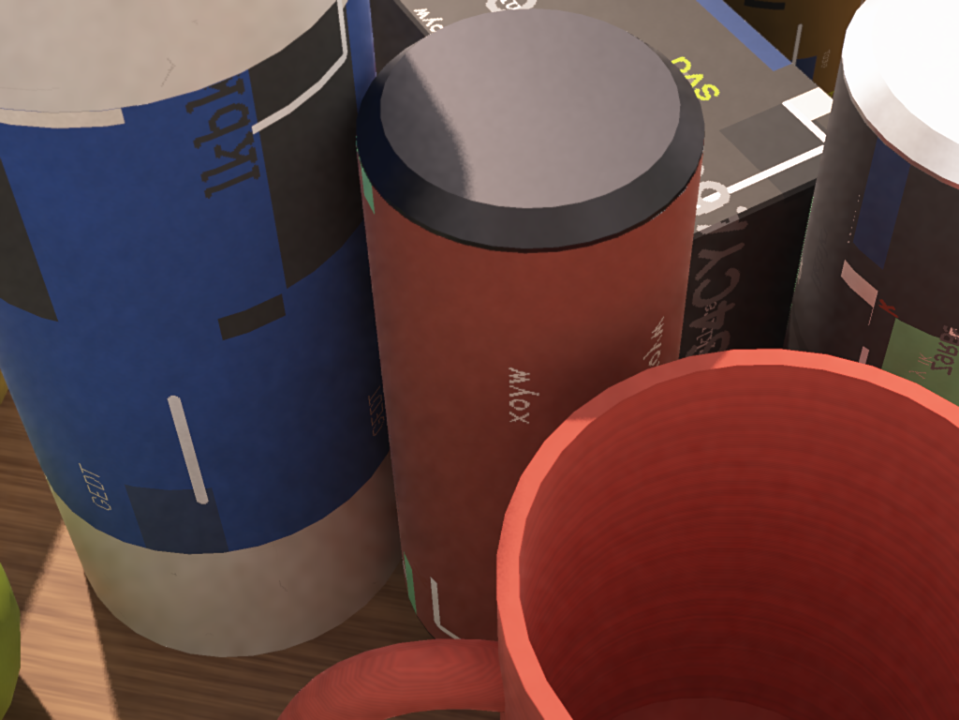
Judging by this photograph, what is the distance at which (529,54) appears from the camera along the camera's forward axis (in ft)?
0.782

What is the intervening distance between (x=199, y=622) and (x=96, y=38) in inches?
5.84

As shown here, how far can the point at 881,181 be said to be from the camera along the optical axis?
25.4 cm

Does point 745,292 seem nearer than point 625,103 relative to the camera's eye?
No

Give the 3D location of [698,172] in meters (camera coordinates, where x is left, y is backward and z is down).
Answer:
(-0.033, -0.230, -0.028)

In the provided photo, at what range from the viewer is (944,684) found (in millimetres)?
255

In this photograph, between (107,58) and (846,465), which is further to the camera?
(846,465)

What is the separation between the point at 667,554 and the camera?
0.267 m

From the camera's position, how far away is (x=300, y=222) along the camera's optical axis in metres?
0.240

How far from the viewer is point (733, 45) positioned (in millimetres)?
337

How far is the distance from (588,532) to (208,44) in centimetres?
9.7

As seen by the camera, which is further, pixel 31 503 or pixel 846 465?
pixel 31 503

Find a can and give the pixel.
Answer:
(514, 264)

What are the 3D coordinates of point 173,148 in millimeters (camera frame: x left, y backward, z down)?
(43, -216, -30)

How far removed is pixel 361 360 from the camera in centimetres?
27.8

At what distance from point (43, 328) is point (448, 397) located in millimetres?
66

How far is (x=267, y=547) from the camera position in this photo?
295 mm

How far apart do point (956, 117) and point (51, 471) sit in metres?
0.174
